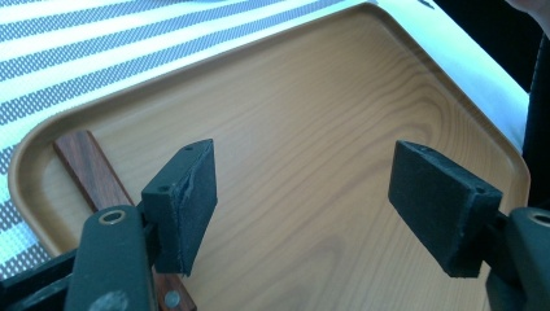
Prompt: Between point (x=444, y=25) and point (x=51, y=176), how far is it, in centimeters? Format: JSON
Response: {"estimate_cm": 51.4}

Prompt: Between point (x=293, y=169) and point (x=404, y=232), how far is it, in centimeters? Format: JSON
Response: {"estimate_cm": 9.5}

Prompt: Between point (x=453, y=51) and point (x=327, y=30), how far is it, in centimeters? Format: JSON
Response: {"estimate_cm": 23.7}

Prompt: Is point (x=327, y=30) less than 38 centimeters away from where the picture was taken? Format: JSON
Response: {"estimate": true}

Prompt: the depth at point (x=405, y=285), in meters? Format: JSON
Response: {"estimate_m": 0.182}

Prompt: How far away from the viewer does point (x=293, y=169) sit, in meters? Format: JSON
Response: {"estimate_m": 0.186}

